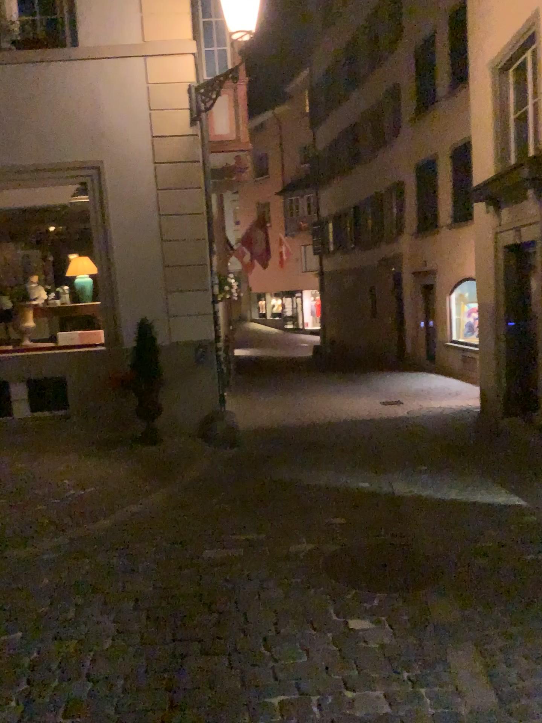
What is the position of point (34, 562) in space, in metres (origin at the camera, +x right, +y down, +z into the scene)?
(-1.51, 1.33, 3.83)

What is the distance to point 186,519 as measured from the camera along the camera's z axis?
4625 mm

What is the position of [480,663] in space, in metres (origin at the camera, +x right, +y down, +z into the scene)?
(0.90, 1.33, 2.59)

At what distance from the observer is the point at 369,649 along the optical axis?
8.93 ft

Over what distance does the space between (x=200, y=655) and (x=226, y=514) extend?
2017mm

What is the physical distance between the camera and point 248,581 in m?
3.48

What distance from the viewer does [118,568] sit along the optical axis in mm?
3697

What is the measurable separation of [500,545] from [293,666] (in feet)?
6.15

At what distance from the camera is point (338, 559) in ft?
12.4

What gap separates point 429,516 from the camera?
445 cm

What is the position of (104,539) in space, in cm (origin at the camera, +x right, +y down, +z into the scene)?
(-117, 131, 424)

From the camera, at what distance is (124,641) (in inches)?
112

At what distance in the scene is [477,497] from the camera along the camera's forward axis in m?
4.65

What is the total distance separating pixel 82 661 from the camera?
2.68 m
